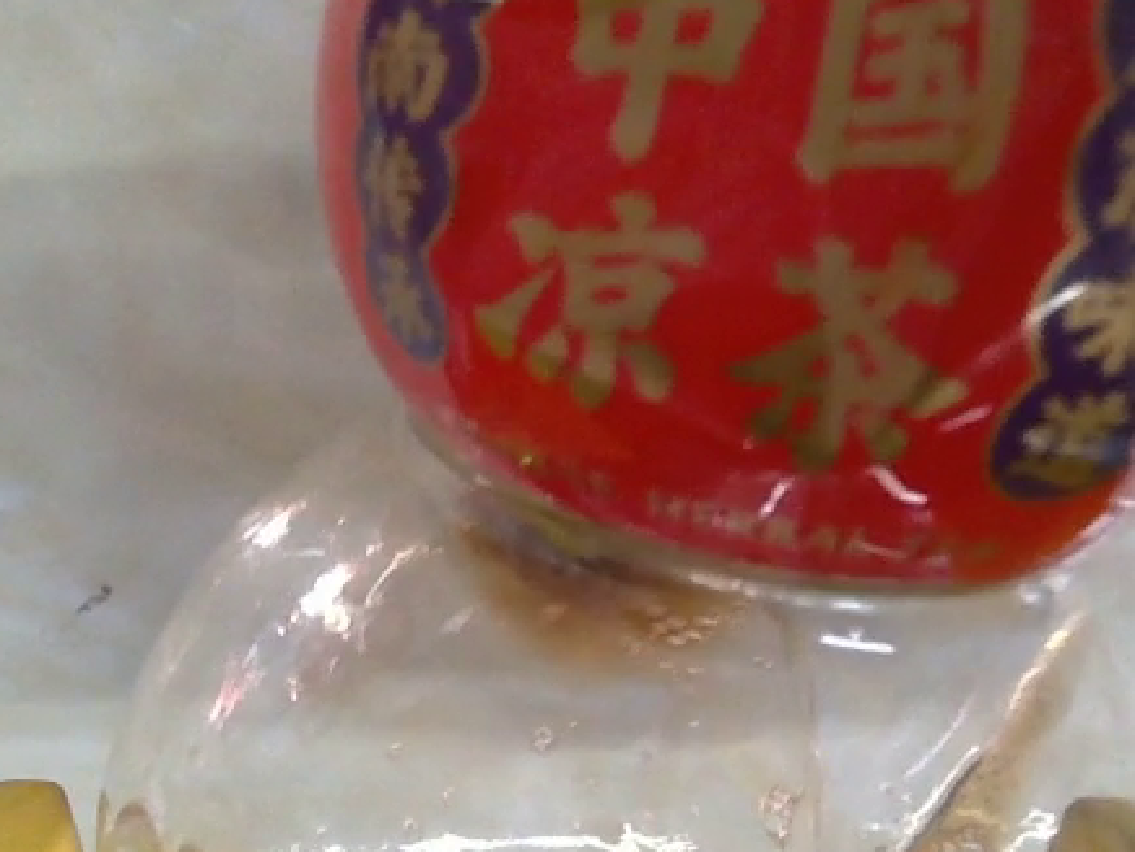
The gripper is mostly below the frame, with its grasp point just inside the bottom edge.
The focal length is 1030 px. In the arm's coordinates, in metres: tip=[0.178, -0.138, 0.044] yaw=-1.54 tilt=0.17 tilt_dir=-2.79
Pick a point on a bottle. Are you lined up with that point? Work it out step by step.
Bottle: at (570, 674)
Spot straight below the gripper: (551, 623)
Error right in the picture ≈ 0.002 m
Error up in the picture ≈ -0.007 m
Picture right, in the arm's axes = (cos(yaw), sin(yaw)) = (cos(-1.54), sin(-1.54)) = (0.031, -1.000)
Picture up, in the arm's axes = (-sin(yaw), cos(yaw)) = (1.000, 0.031)
Move = error right · picture right + error up · picture up = 0.002 · (0.031, -1.000) + (-0.007) · (1.000, 0.031) = (-0.007, -0.002) m
Goal = tip + move = (0.178, -0.138) + (-0.007, -0.002) = (0.171, -0.140) m
Distance to move = √((-0.007)² + (-0.002)²) = 0.007 m
Lined up (within 0.02 m)? 0.007 < 0.02, so yes
